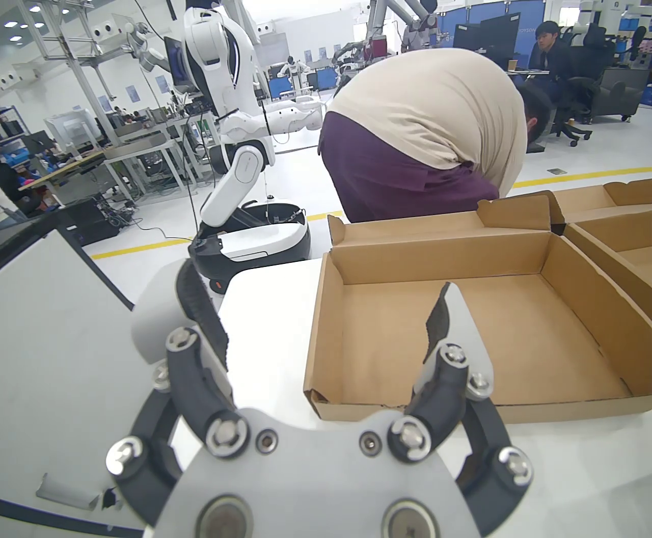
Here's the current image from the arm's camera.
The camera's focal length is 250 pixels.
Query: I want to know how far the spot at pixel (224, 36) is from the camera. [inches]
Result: about 32.1 inches
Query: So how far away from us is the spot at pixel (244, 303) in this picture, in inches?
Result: about 16.2 inches
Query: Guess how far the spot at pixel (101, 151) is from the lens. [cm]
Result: about 293.8 centimetres
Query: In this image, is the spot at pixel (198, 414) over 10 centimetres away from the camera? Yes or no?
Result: no
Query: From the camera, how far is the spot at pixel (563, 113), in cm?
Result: about 234.8 centimetres
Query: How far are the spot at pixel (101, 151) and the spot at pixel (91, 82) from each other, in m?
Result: about 1.620 metres
